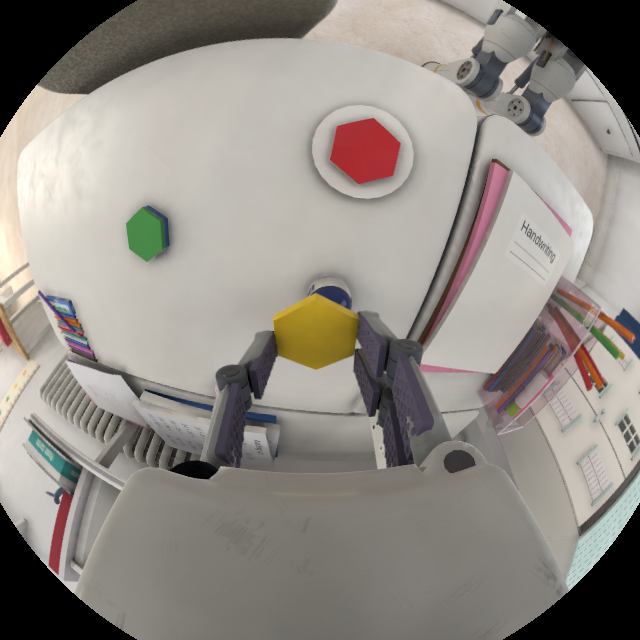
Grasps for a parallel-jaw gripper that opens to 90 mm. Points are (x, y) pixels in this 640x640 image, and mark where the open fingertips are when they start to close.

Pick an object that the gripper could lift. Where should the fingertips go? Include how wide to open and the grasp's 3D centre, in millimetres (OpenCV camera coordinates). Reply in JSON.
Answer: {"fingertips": [[139, 199], [161, 264]], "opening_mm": 78, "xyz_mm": [-179, -92, 172]}

